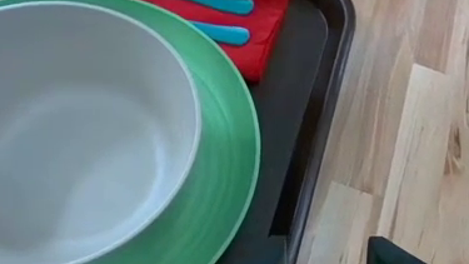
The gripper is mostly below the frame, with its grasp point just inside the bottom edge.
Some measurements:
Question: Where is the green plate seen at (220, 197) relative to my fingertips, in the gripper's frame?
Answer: Move the gripper 5.9 cm left, 3.9 cm down and 14.8 cm forward.

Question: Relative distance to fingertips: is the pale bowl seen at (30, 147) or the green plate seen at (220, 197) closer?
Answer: Pretty sure it's the green plate.

